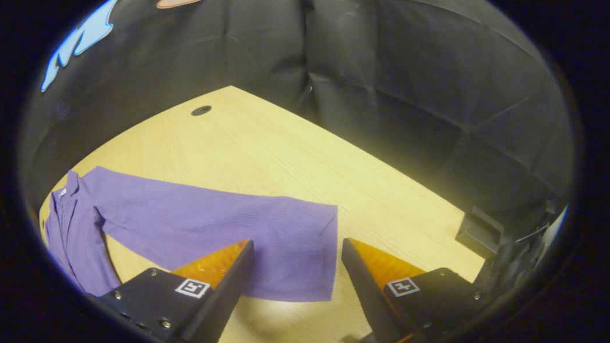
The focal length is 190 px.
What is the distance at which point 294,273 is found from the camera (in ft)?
0.445

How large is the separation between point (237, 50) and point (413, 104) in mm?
523

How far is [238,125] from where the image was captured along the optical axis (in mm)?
303

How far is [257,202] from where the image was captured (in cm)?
18.4

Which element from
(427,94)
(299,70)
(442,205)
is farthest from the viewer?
(299,70)

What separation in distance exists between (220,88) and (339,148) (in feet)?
1.470

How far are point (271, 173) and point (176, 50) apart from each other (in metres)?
0.490

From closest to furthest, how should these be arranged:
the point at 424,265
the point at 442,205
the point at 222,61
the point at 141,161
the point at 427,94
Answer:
the point at 424,265 → the point at 442,205 → the point at 141,161 → the point at 427,94 → the point at 222,61

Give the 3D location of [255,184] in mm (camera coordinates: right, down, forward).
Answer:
(-57, 17, 210)

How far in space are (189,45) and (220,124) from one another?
331 mm

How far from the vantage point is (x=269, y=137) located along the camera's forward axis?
10.82 inches

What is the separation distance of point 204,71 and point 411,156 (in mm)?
677

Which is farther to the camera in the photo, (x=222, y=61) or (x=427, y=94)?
(x=222, y=61)

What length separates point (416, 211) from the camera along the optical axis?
17.5 cm

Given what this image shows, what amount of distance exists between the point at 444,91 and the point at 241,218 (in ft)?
1.652

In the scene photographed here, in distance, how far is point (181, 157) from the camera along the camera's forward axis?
9.59 inches

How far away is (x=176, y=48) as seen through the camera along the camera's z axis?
0.297 m

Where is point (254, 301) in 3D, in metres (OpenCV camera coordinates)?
(-0.040, 0.124, 0.115)

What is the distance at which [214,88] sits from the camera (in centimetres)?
47.3

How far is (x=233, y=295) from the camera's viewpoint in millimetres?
80

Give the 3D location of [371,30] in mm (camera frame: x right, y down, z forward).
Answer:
(177, -404, 319)

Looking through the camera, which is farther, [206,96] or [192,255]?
[206,96]

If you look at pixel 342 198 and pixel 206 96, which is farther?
pixel 206 96
